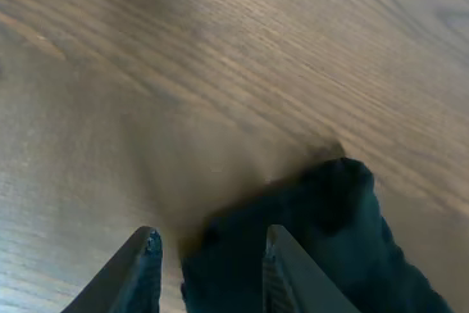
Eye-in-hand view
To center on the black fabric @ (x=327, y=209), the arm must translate right.
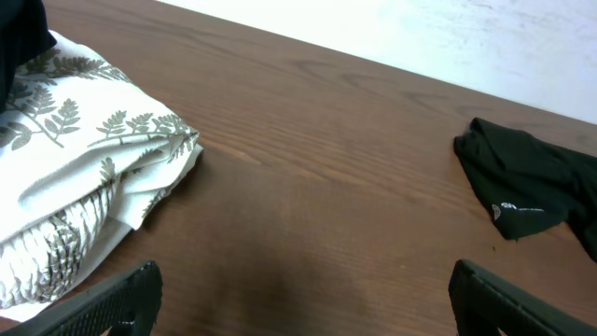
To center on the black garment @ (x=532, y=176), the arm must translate right.
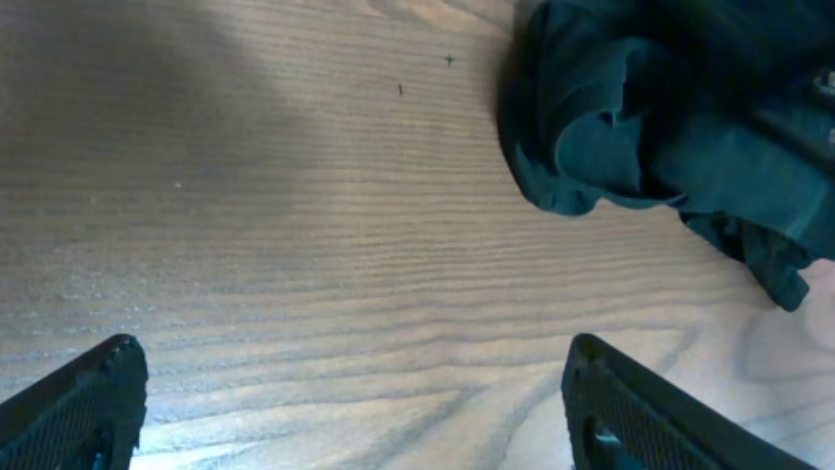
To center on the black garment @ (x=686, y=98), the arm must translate right.
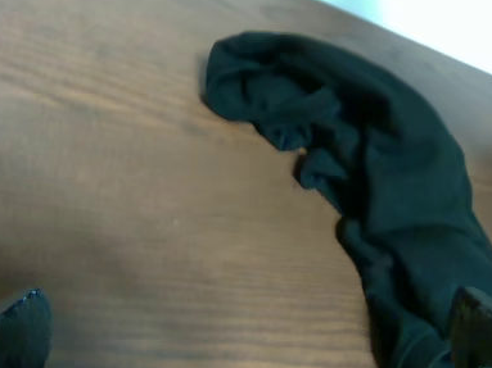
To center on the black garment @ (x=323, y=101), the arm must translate right.
